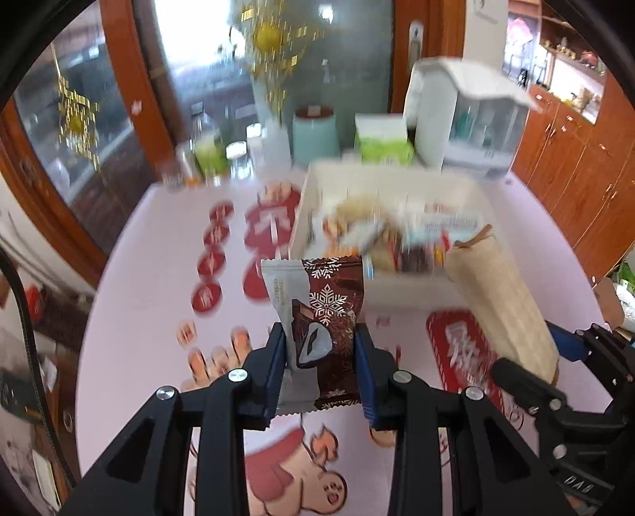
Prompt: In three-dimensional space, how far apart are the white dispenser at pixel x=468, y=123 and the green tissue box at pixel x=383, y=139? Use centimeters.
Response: That's roughly 20.1 cm.

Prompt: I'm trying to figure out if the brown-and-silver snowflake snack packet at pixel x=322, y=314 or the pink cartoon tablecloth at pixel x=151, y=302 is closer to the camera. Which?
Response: The nearer one is the brown-and-silver snowflake snack packet.

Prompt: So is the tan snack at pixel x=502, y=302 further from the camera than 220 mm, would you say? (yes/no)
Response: no

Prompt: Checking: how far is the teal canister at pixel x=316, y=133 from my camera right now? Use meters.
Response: Around 0.453 m.

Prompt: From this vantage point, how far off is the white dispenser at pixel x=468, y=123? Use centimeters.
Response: That's 36.9 cm.

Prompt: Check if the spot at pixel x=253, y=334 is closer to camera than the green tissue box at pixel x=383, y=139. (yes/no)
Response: yes

